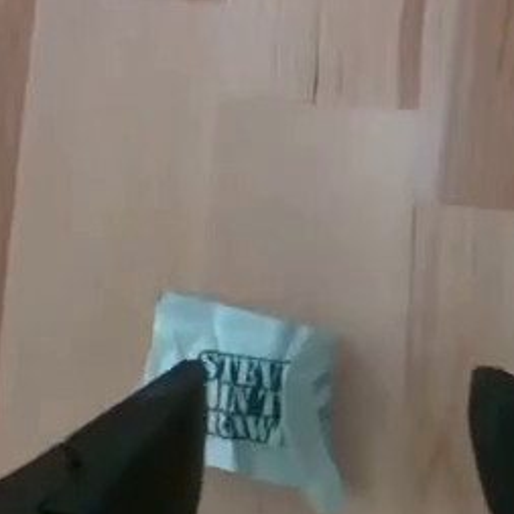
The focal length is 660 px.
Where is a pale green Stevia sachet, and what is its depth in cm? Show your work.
Position in the image: (265, 354)
Edge pixels: (231, 469), (272, 318)
Size in the image = √((272 − 231)² + (469 − 318)²) = 156 px
Real size ≈ 3.3 cm
Distance from the camera = focal length × real size / size in the image = 660 × 3.3 / 156 = 14.0 cm
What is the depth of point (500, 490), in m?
0.094
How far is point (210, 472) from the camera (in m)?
0.147
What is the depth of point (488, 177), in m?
0.153
